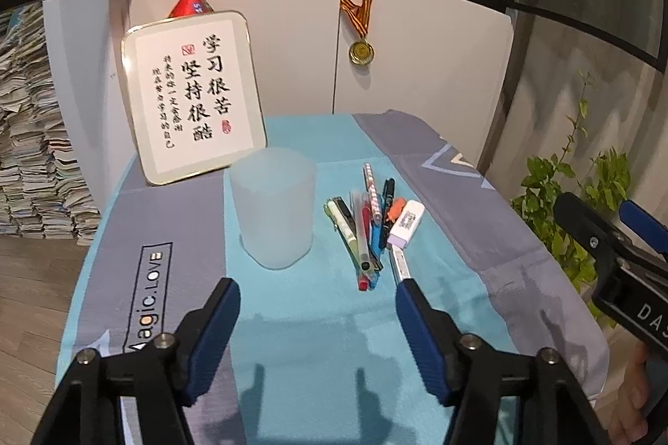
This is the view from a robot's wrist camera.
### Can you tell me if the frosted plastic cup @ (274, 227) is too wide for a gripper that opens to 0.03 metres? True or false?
true

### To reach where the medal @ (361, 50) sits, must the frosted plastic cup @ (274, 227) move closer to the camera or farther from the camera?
farther

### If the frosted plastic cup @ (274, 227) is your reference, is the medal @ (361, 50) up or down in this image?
up

